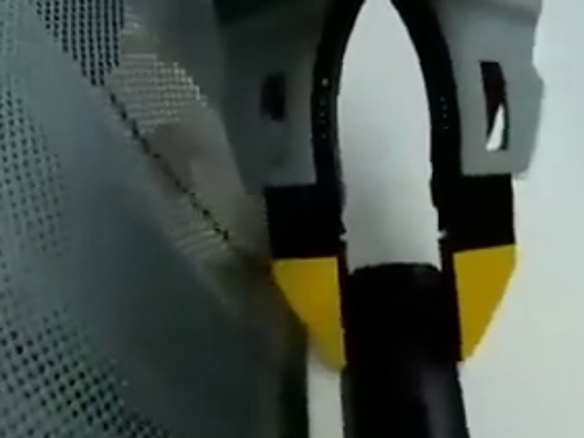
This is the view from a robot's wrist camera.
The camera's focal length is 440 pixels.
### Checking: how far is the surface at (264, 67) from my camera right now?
12 centimetres

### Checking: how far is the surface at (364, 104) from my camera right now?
27 centimetres

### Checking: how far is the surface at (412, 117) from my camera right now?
25 centimetres

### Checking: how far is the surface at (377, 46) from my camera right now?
33 centimetres

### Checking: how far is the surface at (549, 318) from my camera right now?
15 centimetres

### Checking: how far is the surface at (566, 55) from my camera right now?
29 centimetres

